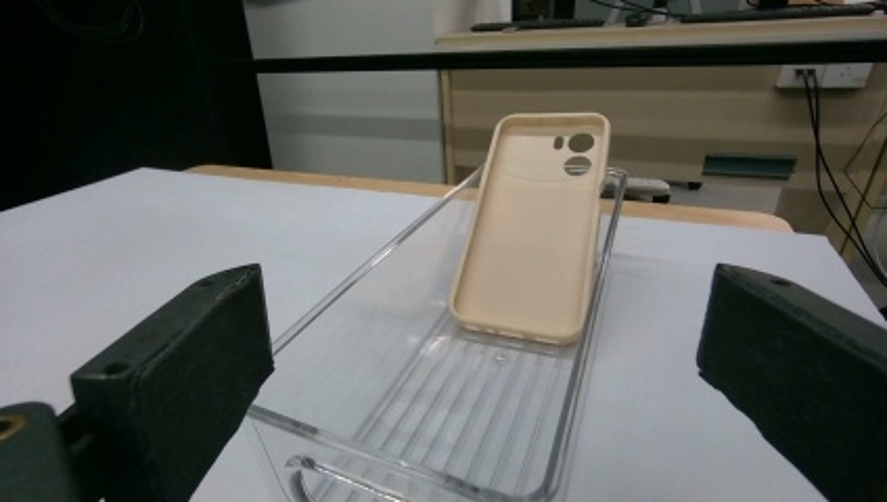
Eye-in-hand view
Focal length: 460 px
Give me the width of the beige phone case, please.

7.9 cm

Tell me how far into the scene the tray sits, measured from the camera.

21.9 cm

